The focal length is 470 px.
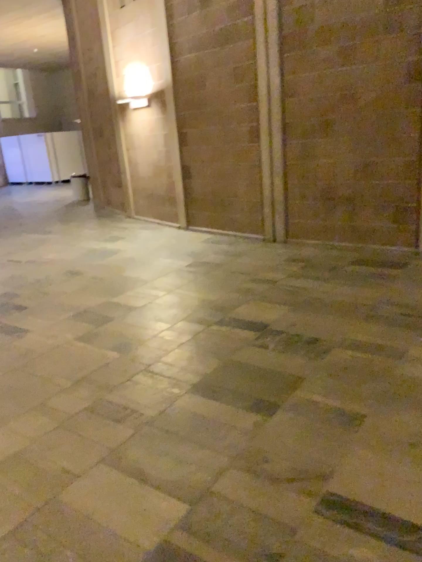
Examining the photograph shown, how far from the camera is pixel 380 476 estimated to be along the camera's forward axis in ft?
6.84

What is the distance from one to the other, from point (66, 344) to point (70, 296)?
3.90 ft

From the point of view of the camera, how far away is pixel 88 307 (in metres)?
4.47

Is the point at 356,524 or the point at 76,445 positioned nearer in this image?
the point at 356,524

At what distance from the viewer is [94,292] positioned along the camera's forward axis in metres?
4.88

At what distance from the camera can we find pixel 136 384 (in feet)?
9.98

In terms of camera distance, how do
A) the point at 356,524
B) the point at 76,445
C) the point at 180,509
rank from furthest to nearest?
the point at 76,445 → the point at 180,509 → the point at 356,524

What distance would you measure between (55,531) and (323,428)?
1.35 metres

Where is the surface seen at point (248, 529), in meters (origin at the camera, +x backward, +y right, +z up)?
(-1.88, 0.15, -1.02)

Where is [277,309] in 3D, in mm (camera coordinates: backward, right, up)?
(-4035, 576, -299)

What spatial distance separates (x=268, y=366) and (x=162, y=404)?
2.48 feet

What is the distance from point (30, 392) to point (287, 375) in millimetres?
1674

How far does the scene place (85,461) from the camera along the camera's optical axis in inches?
92.9

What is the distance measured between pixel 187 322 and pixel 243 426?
1.51 metres

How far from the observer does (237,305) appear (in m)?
4.21

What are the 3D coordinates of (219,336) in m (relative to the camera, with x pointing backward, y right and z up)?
(-3.63, 0.08, -0.47)

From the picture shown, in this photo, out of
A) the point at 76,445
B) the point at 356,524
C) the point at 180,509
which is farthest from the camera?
the point at 76,445

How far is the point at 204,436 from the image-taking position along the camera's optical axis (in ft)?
8.11

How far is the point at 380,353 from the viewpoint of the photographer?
3.13 m

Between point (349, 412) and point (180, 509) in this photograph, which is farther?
point (349, 412)

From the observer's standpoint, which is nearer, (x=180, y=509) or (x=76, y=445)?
(x=180, y=509)

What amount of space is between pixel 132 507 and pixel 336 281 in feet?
10.3

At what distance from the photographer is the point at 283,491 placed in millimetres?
2045
